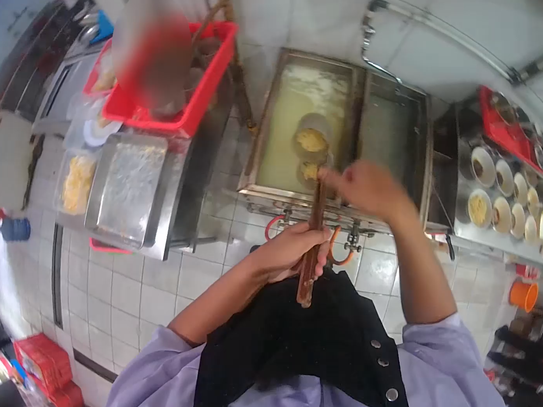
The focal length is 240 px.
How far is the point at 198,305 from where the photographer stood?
14.74 inches

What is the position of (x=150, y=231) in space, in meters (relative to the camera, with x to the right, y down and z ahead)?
(-0.393, 0.083, 0.704)

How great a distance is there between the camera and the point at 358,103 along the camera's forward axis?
78.2 centimetres

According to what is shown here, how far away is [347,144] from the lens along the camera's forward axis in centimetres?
76.1

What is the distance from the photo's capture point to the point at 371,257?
4.925ft

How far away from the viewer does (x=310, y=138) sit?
0.641 m

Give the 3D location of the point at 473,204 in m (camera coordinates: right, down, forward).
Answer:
(0.781, -0.016, 0.686)

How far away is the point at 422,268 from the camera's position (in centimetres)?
29.9

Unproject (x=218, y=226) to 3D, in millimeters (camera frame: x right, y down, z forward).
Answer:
(-351, 151, 1568)

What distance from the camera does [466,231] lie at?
0.709 meters

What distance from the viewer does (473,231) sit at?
27.25 inches

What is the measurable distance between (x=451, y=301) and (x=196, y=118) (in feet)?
2.716

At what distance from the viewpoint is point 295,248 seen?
368 mm

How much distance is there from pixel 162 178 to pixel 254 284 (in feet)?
1.760

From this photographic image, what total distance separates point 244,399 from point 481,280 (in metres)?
2.082
